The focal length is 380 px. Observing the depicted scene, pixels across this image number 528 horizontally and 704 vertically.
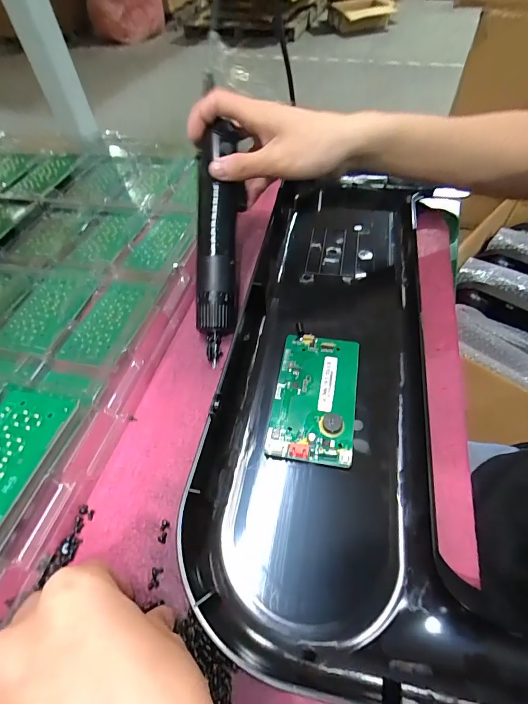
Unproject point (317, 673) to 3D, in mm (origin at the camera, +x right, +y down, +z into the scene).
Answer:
(26, 158, 185)

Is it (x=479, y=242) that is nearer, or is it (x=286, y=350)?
(x=286, y=350)

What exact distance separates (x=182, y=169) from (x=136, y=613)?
0.505 meters

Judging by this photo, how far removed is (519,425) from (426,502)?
451 mm

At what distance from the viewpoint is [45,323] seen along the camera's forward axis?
1.137 ft

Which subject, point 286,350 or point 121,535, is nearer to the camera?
point 121,535

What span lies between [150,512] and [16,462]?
94 mm

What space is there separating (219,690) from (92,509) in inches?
5.10

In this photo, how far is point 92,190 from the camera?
1.596 feet

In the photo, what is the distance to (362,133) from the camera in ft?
0.987

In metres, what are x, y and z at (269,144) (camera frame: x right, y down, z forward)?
(0.004, -0.169, 0.307)

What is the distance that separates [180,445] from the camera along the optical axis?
0.911 feet

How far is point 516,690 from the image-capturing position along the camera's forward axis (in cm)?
17.5

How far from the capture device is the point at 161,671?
0.122 meters

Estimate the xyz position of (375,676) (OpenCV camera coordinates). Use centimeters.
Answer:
(5.5, 15.8, 18.4)

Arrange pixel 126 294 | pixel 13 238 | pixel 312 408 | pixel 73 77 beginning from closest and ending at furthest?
pixel 312 408 → pixel 126 294 → pixel 13 238 → pixel 73 77

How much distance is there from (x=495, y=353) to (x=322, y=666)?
71.4 centimetres

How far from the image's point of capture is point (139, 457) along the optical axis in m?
0.273

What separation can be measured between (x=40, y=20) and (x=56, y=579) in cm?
63.2

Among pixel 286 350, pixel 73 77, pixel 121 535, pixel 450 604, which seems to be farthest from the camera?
pixel 73 77

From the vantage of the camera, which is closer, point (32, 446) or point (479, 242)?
point (32, 446)

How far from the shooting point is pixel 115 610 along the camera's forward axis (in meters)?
0.139

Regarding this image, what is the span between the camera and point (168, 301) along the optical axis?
1.132ft
